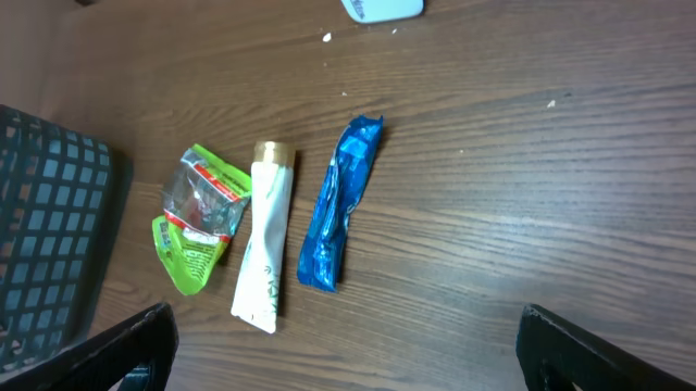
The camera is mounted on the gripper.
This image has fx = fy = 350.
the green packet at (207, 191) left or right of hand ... Left.
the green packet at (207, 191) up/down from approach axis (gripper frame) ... Down by 11.4 centimeters.
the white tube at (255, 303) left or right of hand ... Left.
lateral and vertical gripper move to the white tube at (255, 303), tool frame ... Left by 10.3 centimeters; down by 20.7 centimeters.
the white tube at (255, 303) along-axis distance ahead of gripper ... 23.8 centimeters.
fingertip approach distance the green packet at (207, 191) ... 34.1 centimeters.
